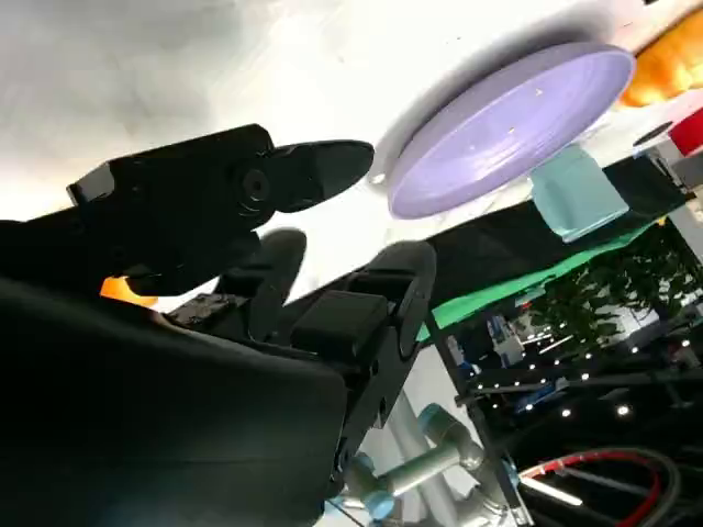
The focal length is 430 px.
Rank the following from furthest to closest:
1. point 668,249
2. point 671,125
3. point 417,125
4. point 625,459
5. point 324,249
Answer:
point 625,459 → point 668,249 → point 671,125 → point 324,249 → point 417,125

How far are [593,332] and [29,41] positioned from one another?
4.562m

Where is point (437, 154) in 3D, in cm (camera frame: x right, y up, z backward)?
(6.8, 9.0, -34.1)

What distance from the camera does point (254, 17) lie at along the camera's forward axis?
0.510 ft

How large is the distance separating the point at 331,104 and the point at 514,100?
0.514 ft

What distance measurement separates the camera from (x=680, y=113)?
1.944 feet

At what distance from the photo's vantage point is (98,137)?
17.6cm

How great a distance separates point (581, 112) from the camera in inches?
13.73

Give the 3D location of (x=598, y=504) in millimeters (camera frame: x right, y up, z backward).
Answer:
(2624, -2532, -4539)

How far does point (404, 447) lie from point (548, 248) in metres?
1.246

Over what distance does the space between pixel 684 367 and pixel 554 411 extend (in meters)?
1.472

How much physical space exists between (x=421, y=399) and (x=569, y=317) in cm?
274.9

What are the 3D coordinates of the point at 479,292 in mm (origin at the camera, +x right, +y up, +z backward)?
(278, -55, -940)

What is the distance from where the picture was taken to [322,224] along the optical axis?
38.0cm

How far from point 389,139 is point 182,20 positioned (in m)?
0.166

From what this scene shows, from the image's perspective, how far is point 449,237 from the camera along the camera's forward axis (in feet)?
3.077

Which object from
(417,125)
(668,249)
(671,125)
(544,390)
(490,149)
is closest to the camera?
(417,125)

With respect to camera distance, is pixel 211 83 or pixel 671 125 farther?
pixel 671 125

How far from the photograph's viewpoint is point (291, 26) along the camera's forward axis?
0.548ft

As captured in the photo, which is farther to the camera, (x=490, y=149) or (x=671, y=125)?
(x=671, y=125)

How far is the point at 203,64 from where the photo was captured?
0.165 metres

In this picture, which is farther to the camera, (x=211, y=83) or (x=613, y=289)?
(x=613, y=289)

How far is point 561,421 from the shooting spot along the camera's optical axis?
517.6cm
